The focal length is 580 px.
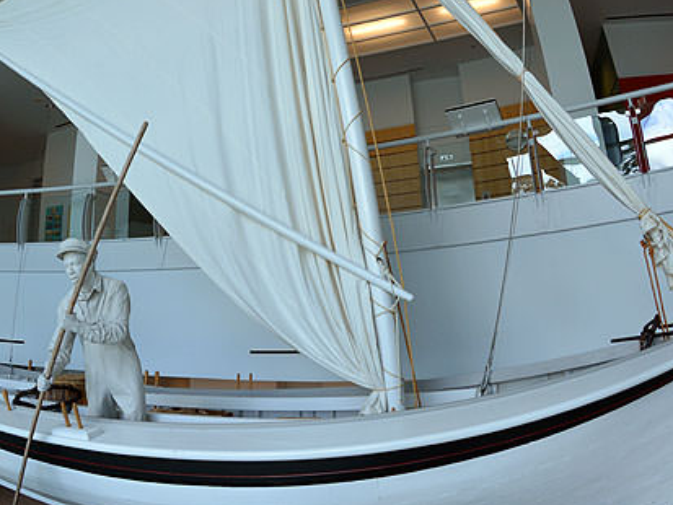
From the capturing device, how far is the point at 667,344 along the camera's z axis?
272 centimetres

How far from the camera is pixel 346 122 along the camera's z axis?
131 inches

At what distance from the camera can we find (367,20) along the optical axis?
9.83m

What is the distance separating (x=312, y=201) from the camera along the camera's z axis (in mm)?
3350

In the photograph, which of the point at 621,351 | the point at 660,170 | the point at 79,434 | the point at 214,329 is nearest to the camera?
the point at 79,434

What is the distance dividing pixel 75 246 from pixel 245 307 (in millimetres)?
1089

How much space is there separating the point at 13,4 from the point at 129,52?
3.69ft

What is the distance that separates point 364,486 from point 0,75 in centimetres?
1124

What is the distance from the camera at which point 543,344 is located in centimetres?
486

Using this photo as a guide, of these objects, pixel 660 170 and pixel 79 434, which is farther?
pixel 660 170

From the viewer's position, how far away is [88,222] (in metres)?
7.17

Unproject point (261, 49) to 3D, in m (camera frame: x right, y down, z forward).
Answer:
(-0.48, -1.29, 3.58)

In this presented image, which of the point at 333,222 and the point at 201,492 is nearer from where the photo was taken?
the point at 201,492

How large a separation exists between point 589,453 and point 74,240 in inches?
113

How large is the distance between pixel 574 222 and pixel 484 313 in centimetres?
103

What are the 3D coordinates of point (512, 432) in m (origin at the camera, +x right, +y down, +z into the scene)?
(0.66, 0.68, 2.34)

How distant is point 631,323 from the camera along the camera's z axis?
15.1 ft

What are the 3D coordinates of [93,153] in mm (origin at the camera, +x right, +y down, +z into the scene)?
(-4271, -1732, 9773)

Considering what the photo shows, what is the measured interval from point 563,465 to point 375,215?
1.46m

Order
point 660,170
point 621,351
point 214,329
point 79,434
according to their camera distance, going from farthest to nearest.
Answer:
1. point 214,329
2. point 660,170
3. point 621,351
4. point 79,434

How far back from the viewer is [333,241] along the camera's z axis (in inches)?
130

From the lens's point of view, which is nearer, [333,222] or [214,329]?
[333,222]

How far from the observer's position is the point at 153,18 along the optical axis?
3740 millimetres
